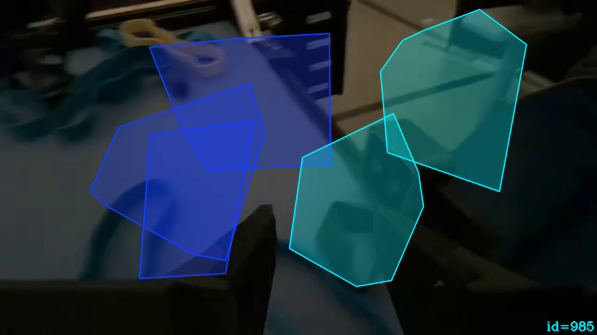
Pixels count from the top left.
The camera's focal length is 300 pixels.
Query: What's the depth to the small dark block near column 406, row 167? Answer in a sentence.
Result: The camera is separated from the small dark block near column 406, row 167 by 16.2cm.
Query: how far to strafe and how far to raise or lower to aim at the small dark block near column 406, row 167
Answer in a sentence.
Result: In the wrist camera view, aligning the jaws with the small dark block near column 406, row 167 takes a move of 4.6cm to the right and 0.1cm up.
